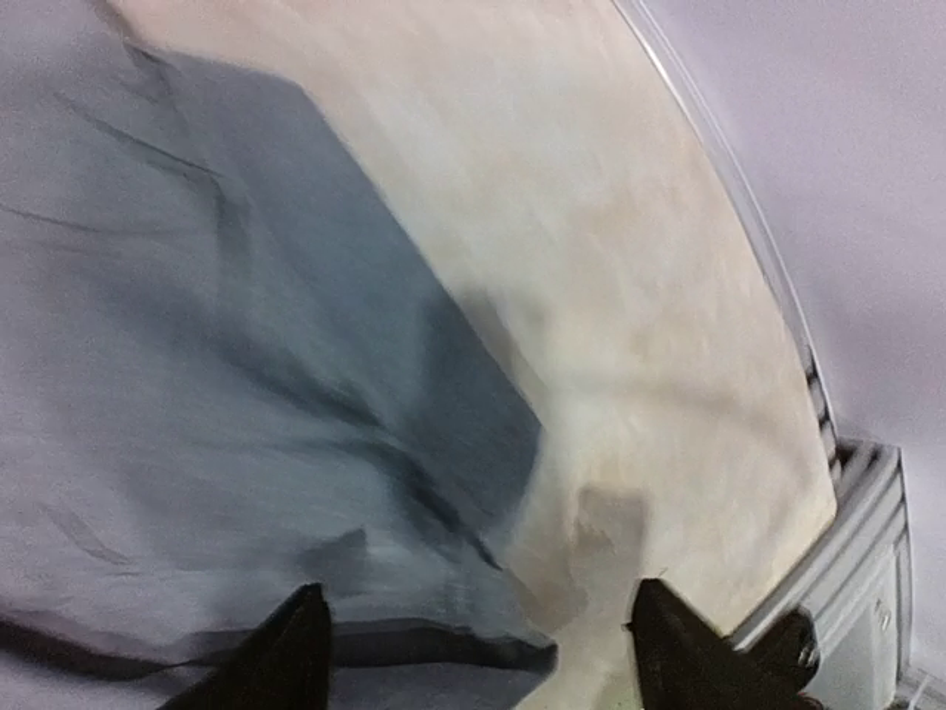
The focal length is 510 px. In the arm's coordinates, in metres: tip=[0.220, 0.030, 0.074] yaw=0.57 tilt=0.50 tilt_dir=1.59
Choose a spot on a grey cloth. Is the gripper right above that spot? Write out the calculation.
Grey cloth: at (254, 407)
Spot straight below the gripper: (432, 530)
Offset right in the picture ≈ -0.048 m
Offset up in the picture ≈ 0.039 m
Picture right, in the arm's axes = (cos(yaw), sin(yaw)) = (cos(0.57), sin(0.57)) = (0.842, 0.540)
Picture up, in the arm's axes = (-sin(yaw), cos(yaw)) = (-0.540, 0.842)
Move = offset right × picture right + offset up × picture up = -0.048 × (0.842, 0.540) + 0.039 × (-0.540, 0.842) = (-0.061, 0.007) m
Target = tip + move = (0.220, 0.030) + (-0.061, 0.007) = (0.159, 0.037) m
Length of the move = √((-0.061)² + 0.007²) = 0.061 m
Lined up (within 0.02 m)? 0.061 ≥ 0.02, so no
